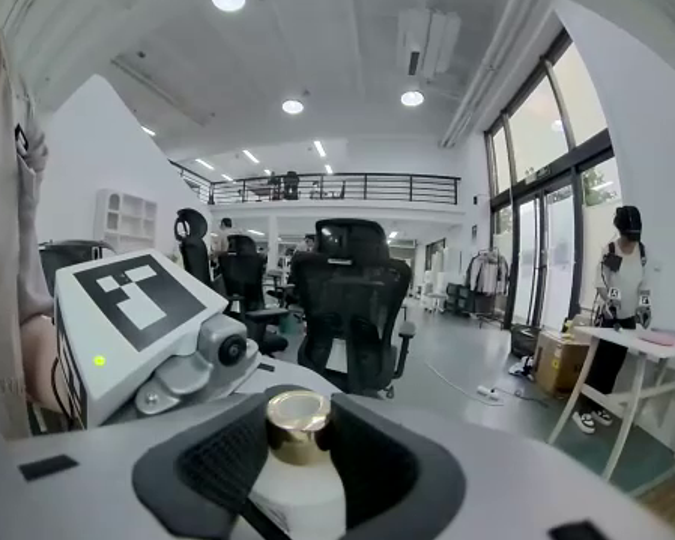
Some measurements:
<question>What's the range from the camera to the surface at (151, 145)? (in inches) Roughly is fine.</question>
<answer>111 in</answer>
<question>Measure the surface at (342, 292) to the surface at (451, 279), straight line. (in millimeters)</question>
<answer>5254 mm</answer>
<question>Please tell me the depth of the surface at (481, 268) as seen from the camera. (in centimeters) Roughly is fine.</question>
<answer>412 cm</answer>
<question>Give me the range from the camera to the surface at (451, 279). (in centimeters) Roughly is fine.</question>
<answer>540 cm</answer>
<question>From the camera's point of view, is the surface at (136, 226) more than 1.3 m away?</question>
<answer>Yes</answer>
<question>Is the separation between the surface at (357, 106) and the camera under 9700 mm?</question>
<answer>Yes</answer>
